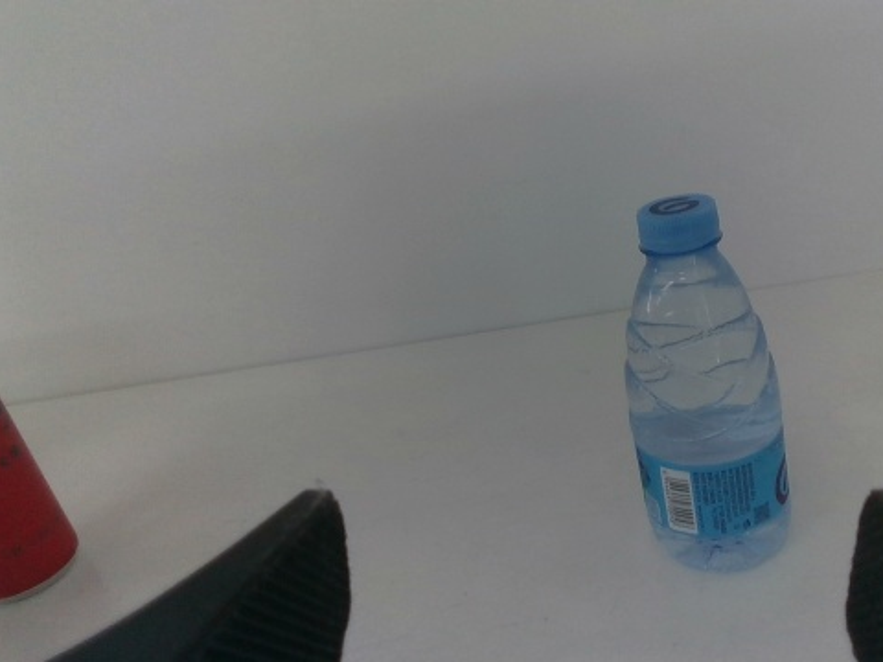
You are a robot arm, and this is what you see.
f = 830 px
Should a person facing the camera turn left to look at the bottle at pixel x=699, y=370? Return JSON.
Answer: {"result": "yes"}
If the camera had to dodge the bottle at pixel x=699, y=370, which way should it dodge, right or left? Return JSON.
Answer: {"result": "left"}
